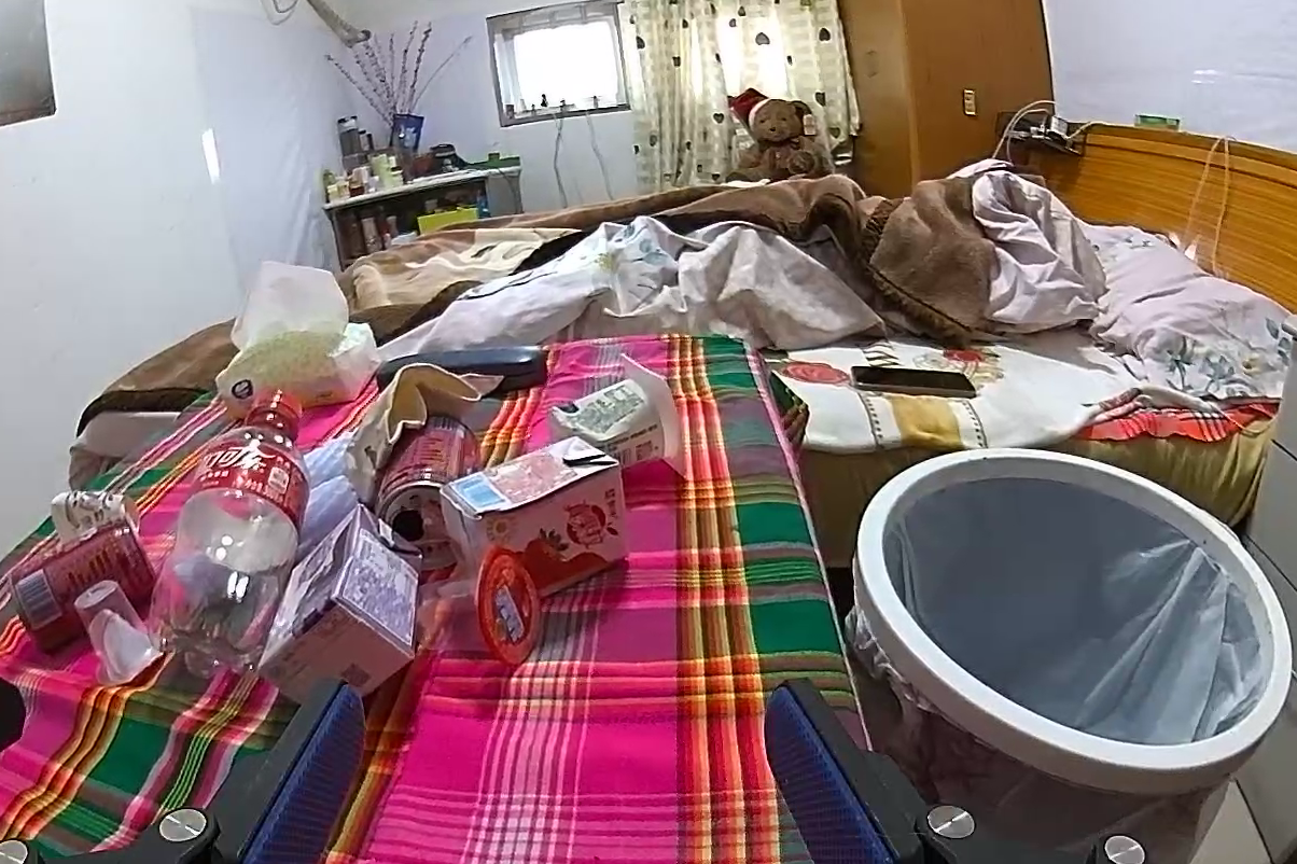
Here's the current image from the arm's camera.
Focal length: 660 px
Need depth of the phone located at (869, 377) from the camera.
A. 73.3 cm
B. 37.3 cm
A. 73.3 cm

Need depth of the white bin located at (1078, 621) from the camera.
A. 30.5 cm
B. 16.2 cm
A. 30.5 cm

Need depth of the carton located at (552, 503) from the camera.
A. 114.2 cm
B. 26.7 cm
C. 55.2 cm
B. 26.7 cm

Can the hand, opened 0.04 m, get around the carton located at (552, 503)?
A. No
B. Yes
A. No

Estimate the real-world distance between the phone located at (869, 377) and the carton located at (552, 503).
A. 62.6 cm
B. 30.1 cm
A. 62.6 cm

